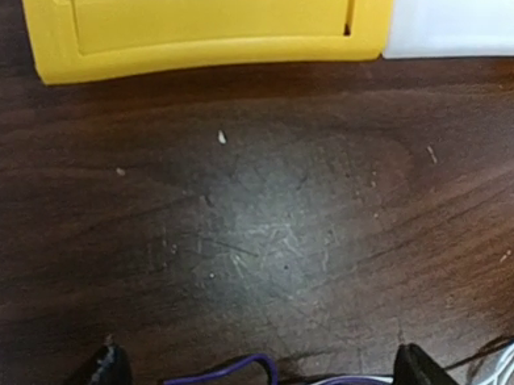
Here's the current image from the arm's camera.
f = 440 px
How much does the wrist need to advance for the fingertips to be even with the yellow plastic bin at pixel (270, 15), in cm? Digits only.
7.9

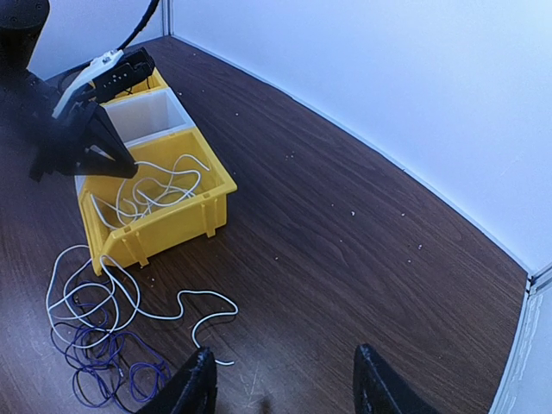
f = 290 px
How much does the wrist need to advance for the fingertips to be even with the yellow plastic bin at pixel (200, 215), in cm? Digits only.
22.2

